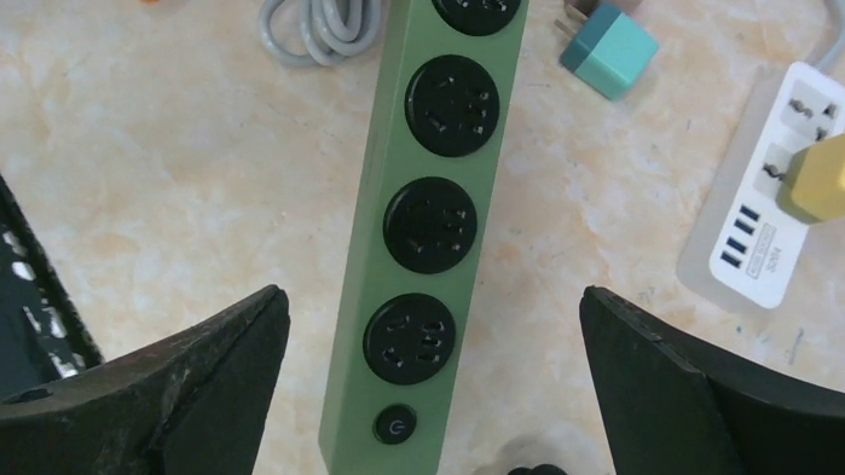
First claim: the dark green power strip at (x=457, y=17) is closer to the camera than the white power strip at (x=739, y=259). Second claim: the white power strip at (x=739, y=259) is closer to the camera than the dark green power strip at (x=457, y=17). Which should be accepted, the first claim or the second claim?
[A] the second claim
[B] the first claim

[B] the first claim

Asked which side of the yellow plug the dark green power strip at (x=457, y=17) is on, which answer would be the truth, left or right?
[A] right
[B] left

[B] left

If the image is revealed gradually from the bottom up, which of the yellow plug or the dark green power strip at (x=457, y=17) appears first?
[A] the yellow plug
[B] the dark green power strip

[A] the yellow plug

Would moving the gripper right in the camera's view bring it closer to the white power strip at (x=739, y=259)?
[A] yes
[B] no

[A] yes

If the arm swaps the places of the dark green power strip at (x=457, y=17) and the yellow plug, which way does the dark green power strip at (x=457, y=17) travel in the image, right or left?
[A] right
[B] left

[A] right

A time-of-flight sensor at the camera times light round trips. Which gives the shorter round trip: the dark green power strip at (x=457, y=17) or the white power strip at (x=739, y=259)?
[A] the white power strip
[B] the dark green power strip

[B] the dark green power strip

